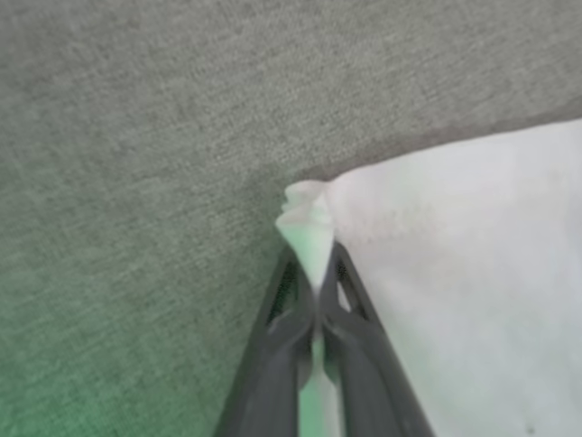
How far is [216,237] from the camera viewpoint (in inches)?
4.51

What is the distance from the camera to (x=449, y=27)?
131 mm

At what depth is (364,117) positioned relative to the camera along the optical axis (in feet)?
0.405

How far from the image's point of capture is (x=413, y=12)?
0.421 feet

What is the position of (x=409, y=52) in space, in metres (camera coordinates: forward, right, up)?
(0.127, 0.035, 0.049)

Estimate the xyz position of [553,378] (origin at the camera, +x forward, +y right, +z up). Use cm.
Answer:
(13.0, 7.8, -4.7)

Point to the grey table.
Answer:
[14,98]

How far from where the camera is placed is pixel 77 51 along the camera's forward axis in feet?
0.359

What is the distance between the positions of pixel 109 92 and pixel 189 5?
0.031m

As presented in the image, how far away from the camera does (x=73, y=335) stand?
0.108m

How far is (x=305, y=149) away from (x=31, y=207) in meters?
0.067

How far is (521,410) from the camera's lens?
0.127 meters

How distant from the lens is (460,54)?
13.1cm

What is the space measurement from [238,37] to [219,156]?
1.29 inches
